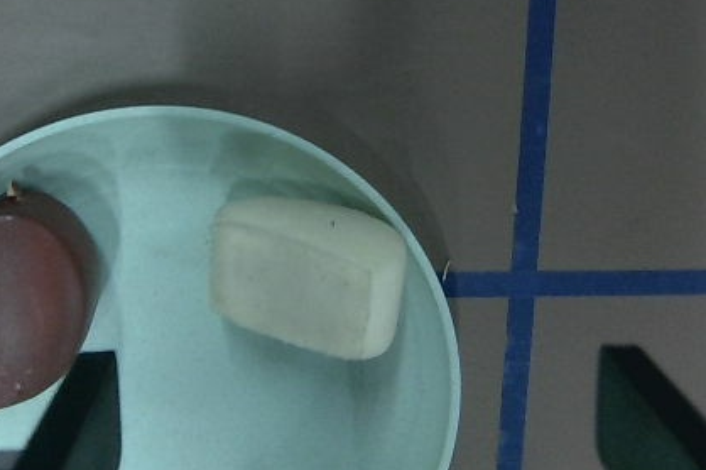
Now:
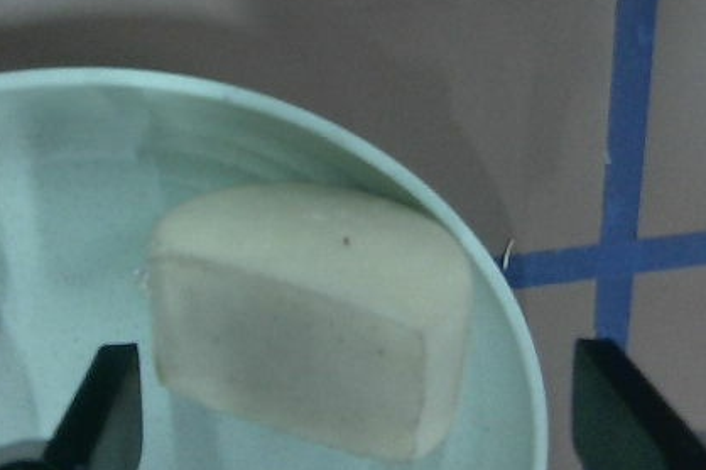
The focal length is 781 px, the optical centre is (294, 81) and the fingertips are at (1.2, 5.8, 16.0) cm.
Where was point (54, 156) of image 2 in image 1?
[160, 167]
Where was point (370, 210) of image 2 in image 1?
[350, 212]
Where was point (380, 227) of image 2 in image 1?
[354, 219]
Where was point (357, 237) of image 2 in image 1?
[339, 221]
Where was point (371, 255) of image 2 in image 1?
[346, 231]
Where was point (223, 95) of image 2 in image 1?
[267, 131]
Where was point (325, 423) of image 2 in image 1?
[311, 333]
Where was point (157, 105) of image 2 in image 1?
[226, 137]
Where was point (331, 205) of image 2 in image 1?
[327, 208]
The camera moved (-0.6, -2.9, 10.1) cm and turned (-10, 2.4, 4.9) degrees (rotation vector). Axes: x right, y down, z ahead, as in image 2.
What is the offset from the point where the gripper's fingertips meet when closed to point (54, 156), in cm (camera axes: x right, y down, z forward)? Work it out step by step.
Same point in image 1: (160, 167)
Lens distortion: small
Without the rotation = (160, 167) rotated by (10, -2.4, -4.9) degrees = (129, 43)
Shift in y = 43 − 156 = -113 px
Pixels from centre = 43 − 81 = -38 px
Depth = (focal length × move down − pixels from centre × move ahead) / shift = (781 × (-2.9) − (-38) × 10.1) / (-113) = (-2264.9 − (-383.8)) / (-113) = -1881.1 / (-113) = 16.6 cm
Right of the camera = (x − centre x) × depth / focal length = (54 − 294) × 16.6 / 781 = -5.1 cm
Down from the camera = (y − centre y) × depth / focal length = (156 − 81) × 16.6 / 781 = 1.6 cm
Offset = (right, down, depth) − fingertips = (-5.1, 1.6, 16.6) − (1.2, 5.8, 16.0) = (-6.3, -4.2, 0.6) cm
If I closed now, would that point be between the fingertips? no
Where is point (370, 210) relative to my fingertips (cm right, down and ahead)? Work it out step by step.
Same point in image 1: (350, 212)
Lens distortion: small
Without the rotation = (350, 212) rotated by (10, -2.4, -4.9) degrees = (322, 71)
Shift in y = 71 − 210 = -139 px
Pixels from centre = 71 − 81 = -10 px
Depth = (focal length × move down − pixels from centre × move ahead) / shift = (781 × (-2.9) − (-10) × 10.1) / (-139) = (-2264.9 − (-101)) / (-139) = -2163.9 / (-139) = 15.6 cm
Right of the camera = (x − centre x) × depth / focal length = (370 − 294) × 15.6 / 781 = 1.5 cm
Down from the camera = (y − centre y) × depth / focal length = (210 − 81) × 15.6 / 781 = 2.6 cm
Offset = (right, down, depth) − fingertips = (1.5, 2.6, 15.6) − (1.2, 5.8, 16.0) = (0.3, -3.2, -0.4) cm
If I closed now, would that point be between the fingertips? no
